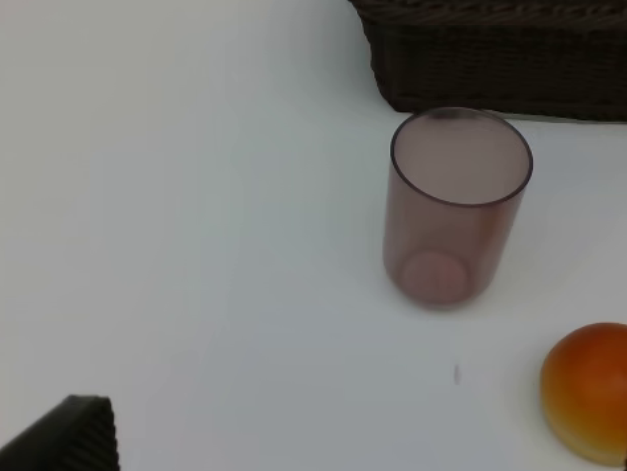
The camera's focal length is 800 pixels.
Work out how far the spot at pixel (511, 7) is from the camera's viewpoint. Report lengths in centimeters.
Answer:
46.2 cm
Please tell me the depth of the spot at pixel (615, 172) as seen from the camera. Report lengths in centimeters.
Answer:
52.8 cm
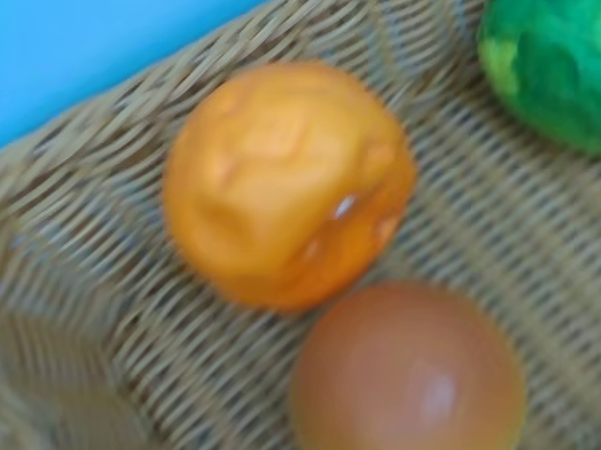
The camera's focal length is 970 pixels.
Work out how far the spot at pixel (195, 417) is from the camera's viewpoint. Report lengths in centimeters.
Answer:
30.5 cm
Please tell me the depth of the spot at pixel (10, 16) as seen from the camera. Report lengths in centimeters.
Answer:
28.1 cm
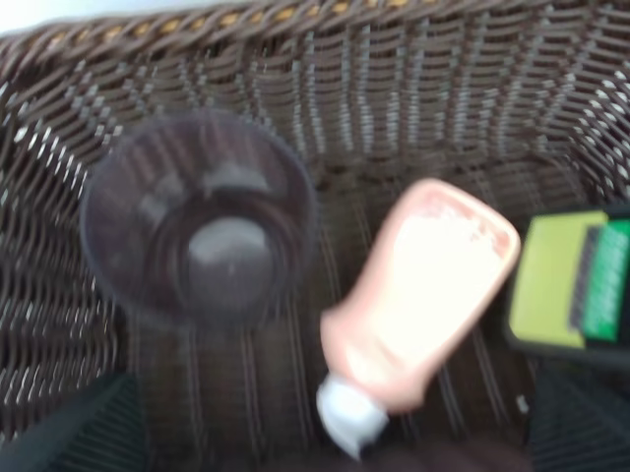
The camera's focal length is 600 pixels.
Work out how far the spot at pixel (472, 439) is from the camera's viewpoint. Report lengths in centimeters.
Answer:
24.9 cm
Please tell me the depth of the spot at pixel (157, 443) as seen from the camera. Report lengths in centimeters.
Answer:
25.9 cm
